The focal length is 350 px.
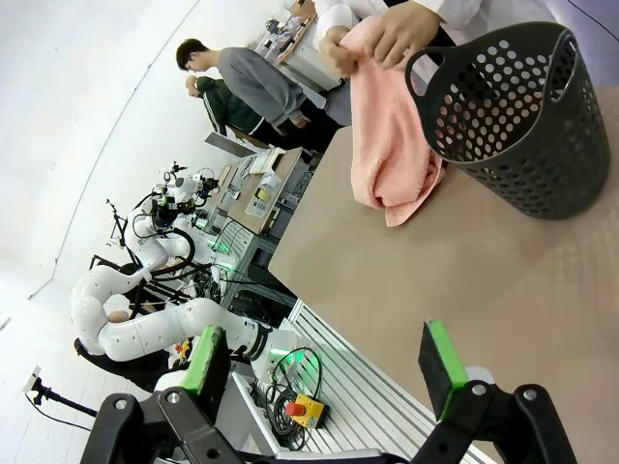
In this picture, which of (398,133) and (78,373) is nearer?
(398,133)

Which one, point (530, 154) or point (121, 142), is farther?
point (121, 142)

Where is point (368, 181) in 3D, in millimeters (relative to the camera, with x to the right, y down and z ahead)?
(121, -120, 727)

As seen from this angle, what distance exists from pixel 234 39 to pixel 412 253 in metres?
3.87

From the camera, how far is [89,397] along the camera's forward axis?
8.537 ft

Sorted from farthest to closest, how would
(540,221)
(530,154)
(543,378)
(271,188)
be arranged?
(271,188)
(540,221)
(543,378)
(530,154)

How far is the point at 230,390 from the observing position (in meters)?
1.26

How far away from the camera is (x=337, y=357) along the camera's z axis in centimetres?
94.0

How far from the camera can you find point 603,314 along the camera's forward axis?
0.31 meters

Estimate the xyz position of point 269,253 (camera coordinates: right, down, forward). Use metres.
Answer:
(-0.276, 0.105, 2.313)

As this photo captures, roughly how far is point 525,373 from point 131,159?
4.01 metres

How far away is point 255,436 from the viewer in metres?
0.98

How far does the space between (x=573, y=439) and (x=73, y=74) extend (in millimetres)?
4463

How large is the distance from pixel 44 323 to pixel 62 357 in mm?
477

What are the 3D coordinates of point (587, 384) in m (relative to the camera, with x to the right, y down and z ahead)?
(0.322, 0.171, 0.289)

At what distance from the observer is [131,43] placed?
3.11m

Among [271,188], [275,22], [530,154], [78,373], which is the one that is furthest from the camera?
[275,22]

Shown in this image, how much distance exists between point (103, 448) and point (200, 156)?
403.9cm

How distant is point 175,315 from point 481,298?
854 millimetres

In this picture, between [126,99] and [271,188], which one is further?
[126,99]

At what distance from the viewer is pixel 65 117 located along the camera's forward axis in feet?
9.99

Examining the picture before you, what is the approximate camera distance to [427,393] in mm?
487

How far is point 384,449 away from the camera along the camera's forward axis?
651 mm
